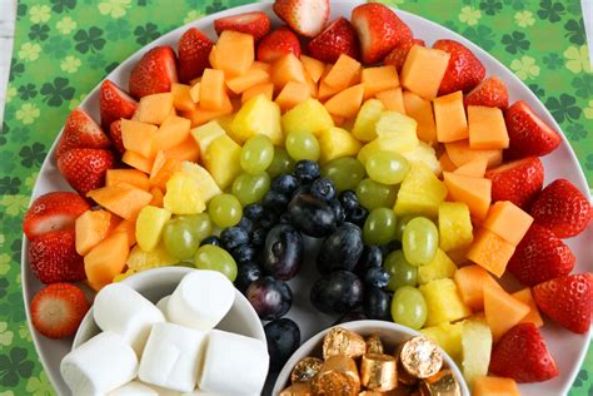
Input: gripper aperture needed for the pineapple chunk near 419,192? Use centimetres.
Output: That'd be about 2.7 cm.
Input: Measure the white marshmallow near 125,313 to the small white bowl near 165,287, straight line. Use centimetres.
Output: ~4.4 cm
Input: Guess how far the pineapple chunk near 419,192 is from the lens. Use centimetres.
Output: It's 62.3 cm away.
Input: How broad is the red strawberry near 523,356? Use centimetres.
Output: I'd put it at 2.9 cm.
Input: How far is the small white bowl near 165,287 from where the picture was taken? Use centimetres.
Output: It's roughly 58.1 cm from the lens.
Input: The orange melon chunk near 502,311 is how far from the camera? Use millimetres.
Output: Approximately 594 mm.
